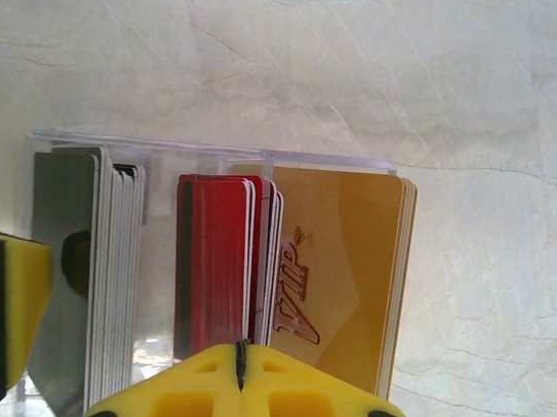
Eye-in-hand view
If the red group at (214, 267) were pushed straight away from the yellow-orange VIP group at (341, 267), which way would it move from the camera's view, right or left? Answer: left
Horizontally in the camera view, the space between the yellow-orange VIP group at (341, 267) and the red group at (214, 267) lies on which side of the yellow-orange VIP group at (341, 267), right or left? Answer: left
